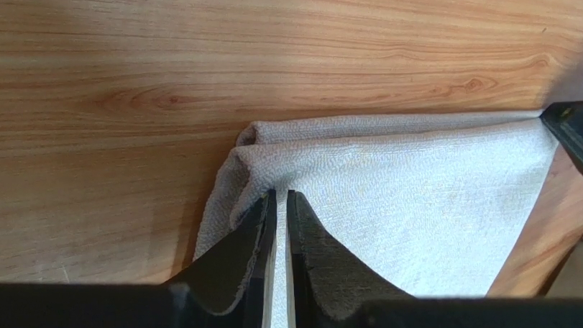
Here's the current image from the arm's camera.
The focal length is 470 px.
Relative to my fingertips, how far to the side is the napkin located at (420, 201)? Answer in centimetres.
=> 6.4 cm to the right.
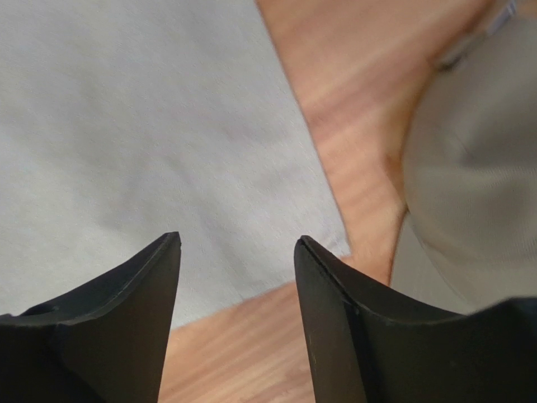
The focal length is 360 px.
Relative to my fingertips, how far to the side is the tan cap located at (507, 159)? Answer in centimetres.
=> 13.7 cm to the right.
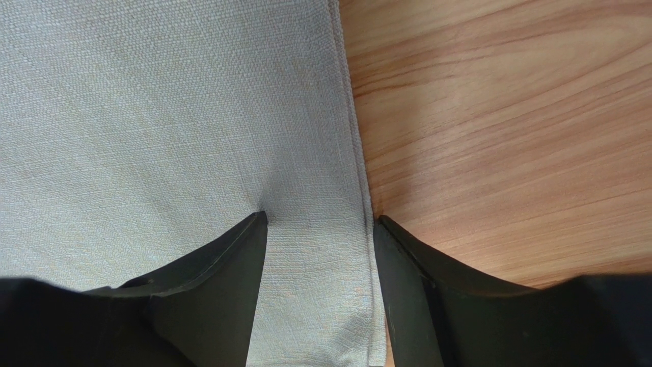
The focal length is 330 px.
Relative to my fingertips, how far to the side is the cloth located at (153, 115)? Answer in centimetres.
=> 6.8 cm to the left.
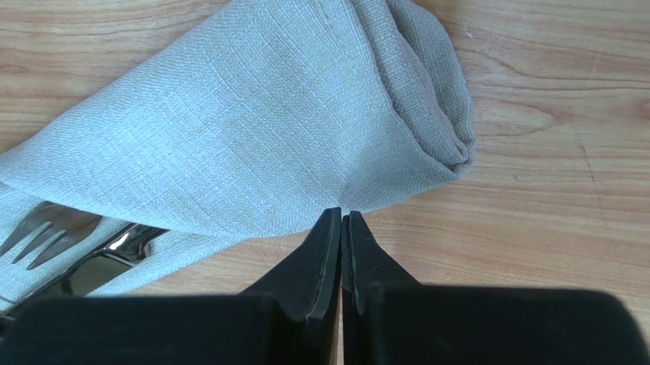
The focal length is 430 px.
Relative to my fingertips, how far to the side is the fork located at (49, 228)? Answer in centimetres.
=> 13.5 cm to the left.
